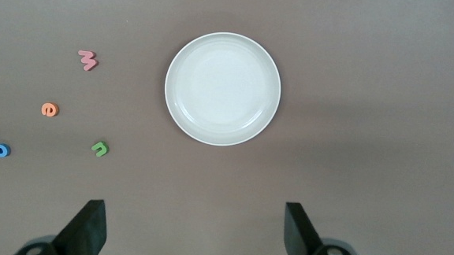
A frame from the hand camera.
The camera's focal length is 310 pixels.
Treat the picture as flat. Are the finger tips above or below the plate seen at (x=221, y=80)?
Below
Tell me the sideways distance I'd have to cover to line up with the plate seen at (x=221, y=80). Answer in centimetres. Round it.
Right: 2 centimetres
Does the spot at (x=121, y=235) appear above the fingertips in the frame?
No
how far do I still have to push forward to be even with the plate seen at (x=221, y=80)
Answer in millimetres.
384 millimetres
